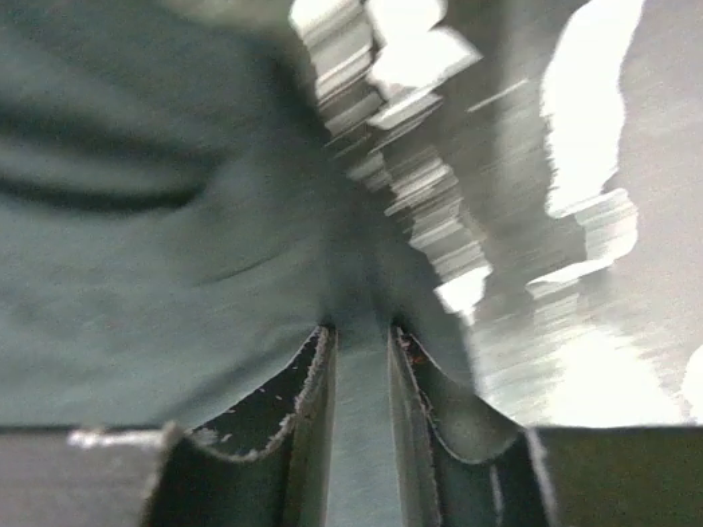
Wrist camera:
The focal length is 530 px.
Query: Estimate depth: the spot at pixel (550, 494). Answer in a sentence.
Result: The spot at pixel (550, 494) sits about 1.5 inches away.
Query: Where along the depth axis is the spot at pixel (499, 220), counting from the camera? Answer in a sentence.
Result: The depth is 5.3 inches.
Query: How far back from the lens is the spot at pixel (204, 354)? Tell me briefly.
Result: Maybe 6.2 inches.
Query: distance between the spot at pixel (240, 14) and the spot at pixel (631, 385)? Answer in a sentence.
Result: That's roughly 6.0 inches.
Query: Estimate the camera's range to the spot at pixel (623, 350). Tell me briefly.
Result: 6.1 inches from the camera.
